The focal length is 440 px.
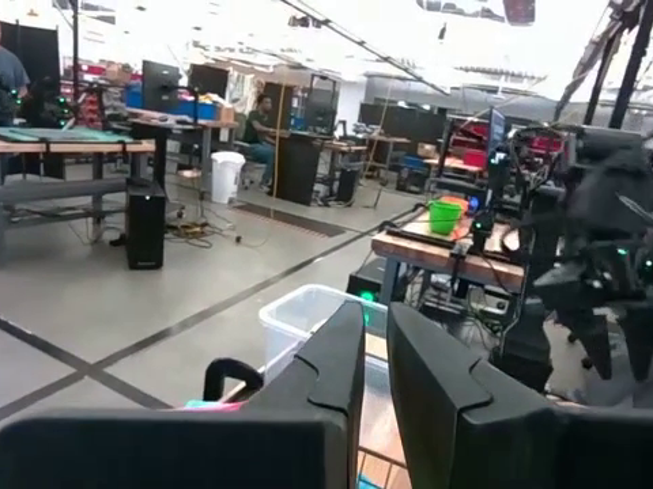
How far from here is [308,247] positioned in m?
4.591

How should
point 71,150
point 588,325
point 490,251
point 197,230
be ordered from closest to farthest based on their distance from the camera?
1. point 588,325
2. point 490,251
3. point 71,150
4. point 197,230

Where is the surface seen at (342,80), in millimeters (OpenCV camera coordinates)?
(216, -2217, 5966)

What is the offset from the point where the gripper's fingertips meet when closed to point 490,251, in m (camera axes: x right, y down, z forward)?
(0.672, 0.011, 1.710)

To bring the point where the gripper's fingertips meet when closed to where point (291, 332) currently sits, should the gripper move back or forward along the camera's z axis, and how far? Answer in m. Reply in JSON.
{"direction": "forward", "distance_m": 0.517}

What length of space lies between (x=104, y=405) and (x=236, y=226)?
10.257 ft

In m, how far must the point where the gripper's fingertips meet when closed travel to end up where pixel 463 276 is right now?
1.694

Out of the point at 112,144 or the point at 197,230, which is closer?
the point at 112,144

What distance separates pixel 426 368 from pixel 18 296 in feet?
10.770

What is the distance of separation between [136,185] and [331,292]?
322.9cm

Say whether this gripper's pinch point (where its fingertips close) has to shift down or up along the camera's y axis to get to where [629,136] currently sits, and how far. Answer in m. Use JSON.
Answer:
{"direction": "up", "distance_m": 0.140}

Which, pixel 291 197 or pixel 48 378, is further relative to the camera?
pixel 291 197

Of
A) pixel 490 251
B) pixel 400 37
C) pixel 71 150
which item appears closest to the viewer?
pixel 490 251

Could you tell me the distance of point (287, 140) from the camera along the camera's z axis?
6088 millimetres

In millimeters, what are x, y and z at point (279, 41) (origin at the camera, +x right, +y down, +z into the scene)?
(-624, -2723, 5918)

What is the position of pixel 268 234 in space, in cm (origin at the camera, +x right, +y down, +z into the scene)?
(-62.3, -11.0, 480.9)

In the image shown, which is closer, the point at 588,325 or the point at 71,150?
the point at 588,325

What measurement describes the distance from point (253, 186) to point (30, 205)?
3.434 m

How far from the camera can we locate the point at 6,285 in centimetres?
284.0

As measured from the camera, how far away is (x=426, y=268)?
1764mm

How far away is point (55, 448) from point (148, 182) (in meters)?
4.000

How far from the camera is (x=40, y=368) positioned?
209.0cm

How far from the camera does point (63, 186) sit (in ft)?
11.041

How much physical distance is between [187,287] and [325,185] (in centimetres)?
346.4

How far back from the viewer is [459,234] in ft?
6.765

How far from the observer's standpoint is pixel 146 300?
2954 millimetres

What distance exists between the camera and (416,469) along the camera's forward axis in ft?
0.260
